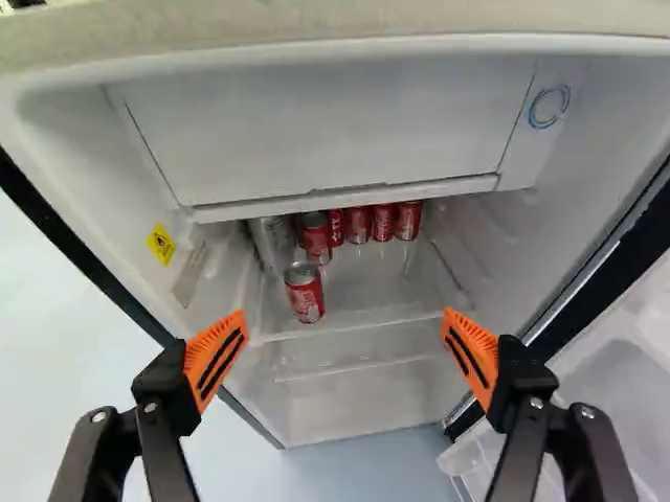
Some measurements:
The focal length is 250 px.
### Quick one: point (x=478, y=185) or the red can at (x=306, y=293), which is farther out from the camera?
the red can at (x=306, y=293)

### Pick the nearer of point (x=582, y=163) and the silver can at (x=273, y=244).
point (x=582, y=163)

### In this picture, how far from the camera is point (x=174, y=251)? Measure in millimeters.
approx. 239 mm

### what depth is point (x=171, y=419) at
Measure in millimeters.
approx. 99 mm

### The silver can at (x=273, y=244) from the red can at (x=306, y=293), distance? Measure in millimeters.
approx. 130 mm

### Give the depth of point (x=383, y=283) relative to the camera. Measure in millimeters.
approx. 694 mm

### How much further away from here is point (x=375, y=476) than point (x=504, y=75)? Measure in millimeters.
approx. 385 mm

